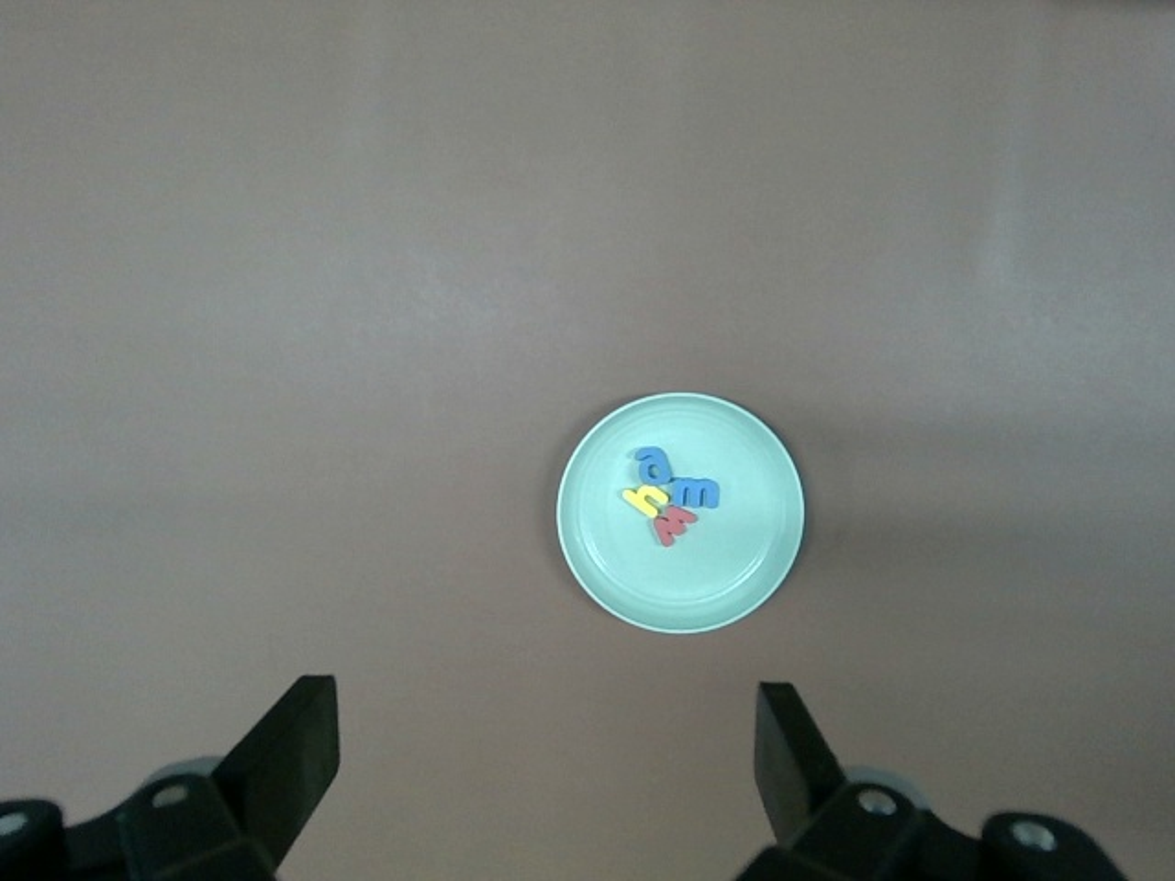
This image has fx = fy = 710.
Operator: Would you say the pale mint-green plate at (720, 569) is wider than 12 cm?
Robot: Yes
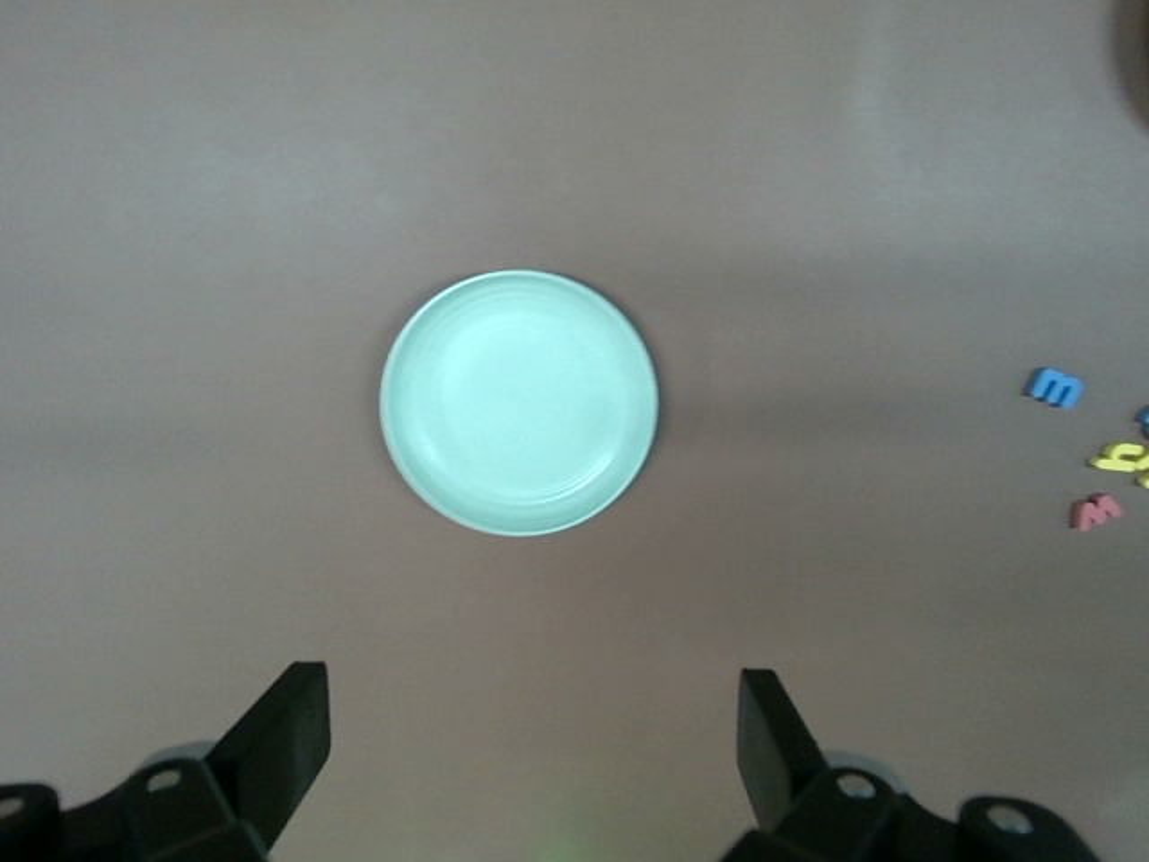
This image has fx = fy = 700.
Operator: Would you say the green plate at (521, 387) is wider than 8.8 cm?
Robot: Yes
